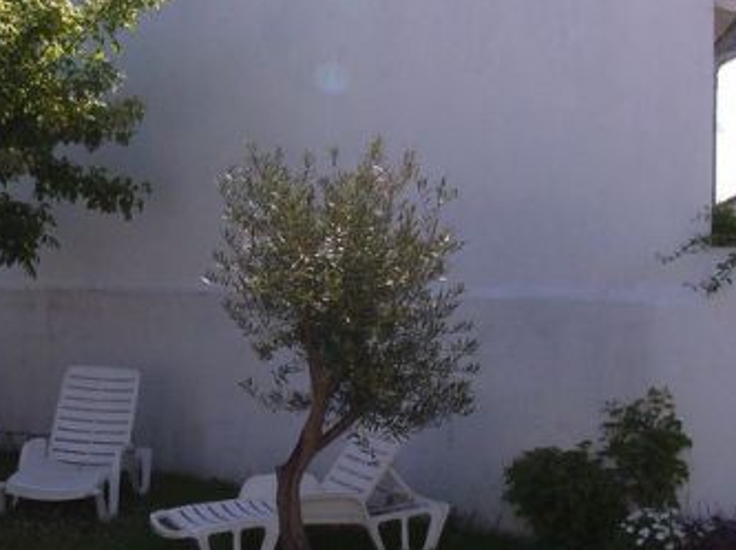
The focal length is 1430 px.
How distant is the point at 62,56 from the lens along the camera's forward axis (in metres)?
10.9

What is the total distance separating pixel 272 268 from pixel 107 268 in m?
5.86

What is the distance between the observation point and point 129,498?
12.0 m

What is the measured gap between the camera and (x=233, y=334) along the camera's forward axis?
485 inches

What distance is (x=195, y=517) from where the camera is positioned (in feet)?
32.3

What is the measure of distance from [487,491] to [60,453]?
12.1 ft

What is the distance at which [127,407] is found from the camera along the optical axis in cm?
1212

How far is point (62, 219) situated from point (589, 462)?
6.54 meters

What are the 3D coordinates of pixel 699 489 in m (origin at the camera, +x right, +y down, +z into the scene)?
(2.22, 1.44, 9.86)

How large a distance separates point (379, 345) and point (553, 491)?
2172 mm

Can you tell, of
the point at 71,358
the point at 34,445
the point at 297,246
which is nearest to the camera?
the point at 297,246

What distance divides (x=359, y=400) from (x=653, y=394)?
2.50 metres

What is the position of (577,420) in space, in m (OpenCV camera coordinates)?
(1.49, 1.04, 10.39)

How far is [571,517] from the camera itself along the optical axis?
9.73m

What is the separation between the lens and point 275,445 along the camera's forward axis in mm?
12051

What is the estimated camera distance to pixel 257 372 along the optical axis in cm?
1205

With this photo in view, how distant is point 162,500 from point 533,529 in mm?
3355

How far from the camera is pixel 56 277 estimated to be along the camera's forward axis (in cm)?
1428

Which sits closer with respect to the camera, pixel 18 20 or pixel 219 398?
pixel 18 20

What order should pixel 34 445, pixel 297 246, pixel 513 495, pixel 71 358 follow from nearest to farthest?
pixel 297 246 < pixel 513 495 < pixel 34 445 < pixel 71 358

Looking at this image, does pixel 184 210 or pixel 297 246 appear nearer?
pixel 297 246

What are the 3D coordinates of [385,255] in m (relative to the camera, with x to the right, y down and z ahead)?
(0.10, -0.11, 8.25)

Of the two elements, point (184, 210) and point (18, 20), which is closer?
point (18, 20)
